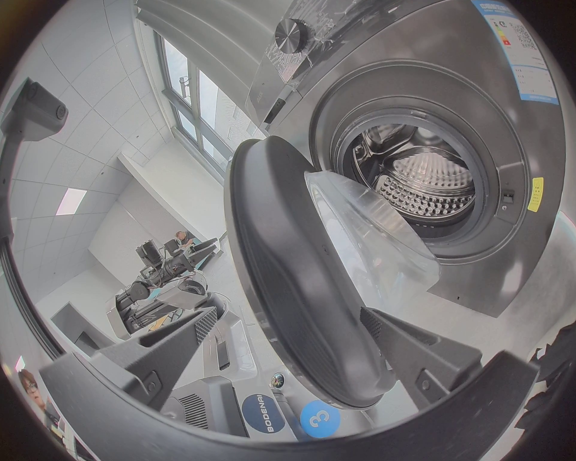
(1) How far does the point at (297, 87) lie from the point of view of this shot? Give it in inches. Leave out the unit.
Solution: 8.6
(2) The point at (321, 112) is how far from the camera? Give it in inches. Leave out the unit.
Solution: 9.6
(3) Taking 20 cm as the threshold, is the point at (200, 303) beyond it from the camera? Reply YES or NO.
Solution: YES
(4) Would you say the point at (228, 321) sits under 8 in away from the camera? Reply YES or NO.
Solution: NO
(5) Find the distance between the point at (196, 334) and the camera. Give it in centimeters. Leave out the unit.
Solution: 6.9
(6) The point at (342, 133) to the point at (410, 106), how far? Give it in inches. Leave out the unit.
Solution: 5.4
